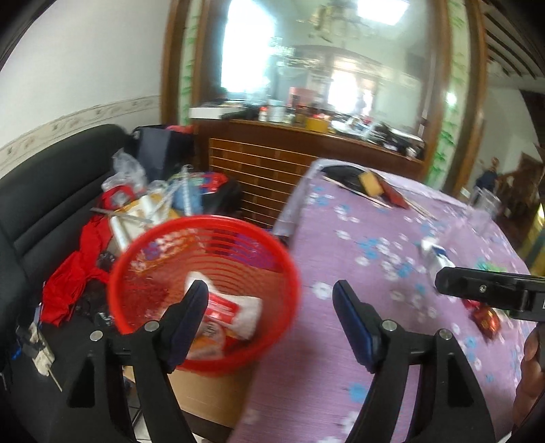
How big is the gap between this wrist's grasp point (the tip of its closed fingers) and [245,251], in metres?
0.16

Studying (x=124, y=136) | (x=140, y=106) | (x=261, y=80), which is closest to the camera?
(x=124, y=136)

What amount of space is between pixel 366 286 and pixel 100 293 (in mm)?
713

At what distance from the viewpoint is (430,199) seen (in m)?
0.60

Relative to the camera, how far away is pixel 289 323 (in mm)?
171

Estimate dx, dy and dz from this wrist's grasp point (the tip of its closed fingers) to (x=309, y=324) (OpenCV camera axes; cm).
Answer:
(4.1, 6.9, 7.3)

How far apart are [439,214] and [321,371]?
24.58 inches

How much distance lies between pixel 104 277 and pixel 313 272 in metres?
0.67

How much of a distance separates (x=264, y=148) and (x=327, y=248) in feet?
2.45

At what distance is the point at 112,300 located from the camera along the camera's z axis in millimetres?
147

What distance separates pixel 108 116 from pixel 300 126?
1.11 metres

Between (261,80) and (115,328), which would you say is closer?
(115,328)

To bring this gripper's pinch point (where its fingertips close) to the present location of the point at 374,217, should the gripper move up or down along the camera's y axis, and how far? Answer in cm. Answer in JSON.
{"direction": "up", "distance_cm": 5.5}

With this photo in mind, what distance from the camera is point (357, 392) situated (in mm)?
138

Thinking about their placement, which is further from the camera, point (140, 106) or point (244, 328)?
point (140, 106)

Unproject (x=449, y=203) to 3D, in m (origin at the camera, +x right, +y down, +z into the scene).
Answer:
(0.712, -0.095, 0.603)

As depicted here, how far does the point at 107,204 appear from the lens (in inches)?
26.17

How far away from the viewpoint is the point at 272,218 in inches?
44.16

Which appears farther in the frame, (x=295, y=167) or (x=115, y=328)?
(x=295, y=167)

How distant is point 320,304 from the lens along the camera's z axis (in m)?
0.23

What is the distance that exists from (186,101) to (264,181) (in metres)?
0.75

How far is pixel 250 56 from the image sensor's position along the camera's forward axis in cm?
89.0

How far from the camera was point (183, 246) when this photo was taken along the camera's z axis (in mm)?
276

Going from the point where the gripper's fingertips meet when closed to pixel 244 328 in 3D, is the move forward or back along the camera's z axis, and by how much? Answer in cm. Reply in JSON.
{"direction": "forward", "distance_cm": 8.6}

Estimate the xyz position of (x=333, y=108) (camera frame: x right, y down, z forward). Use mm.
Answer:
(316, -597, 900)

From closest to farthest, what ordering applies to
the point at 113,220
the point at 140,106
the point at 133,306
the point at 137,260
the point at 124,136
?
the point at 133,306 < the point at 137,260 < the point at 113,220 < the point at 124,136 < the point at 140,106

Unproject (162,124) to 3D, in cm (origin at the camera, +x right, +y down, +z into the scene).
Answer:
(-66.9, -63.1, 105.0)
